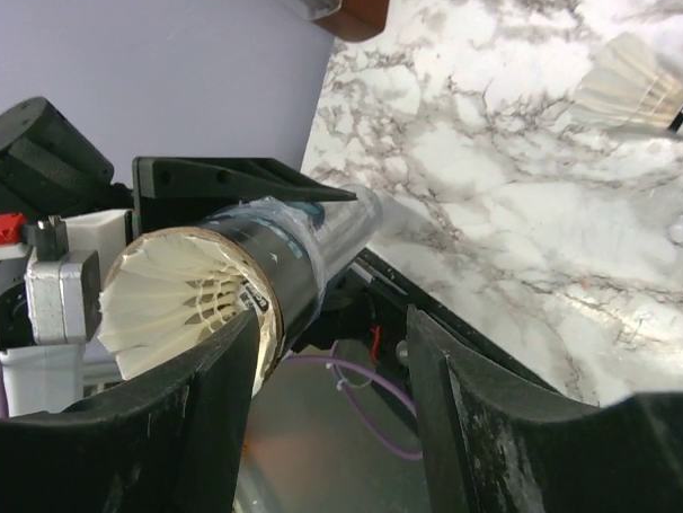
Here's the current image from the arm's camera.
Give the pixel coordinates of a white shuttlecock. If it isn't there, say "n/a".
[179, 300]
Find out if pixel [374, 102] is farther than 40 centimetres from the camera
yes
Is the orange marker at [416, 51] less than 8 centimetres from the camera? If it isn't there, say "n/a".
n/a
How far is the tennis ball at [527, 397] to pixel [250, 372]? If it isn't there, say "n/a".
n/a
